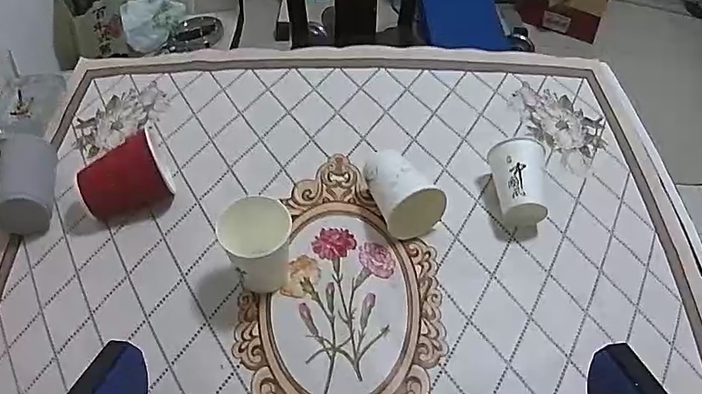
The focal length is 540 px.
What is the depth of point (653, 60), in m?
2.193
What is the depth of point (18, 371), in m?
0.470
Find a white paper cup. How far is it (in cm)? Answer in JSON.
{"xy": [517, 162], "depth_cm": 60.8}
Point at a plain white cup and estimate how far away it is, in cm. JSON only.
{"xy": [256, 225], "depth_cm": 50.9}
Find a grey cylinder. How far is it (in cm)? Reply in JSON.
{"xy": [24, 193], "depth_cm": 54.0}
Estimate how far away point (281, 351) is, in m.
0.512
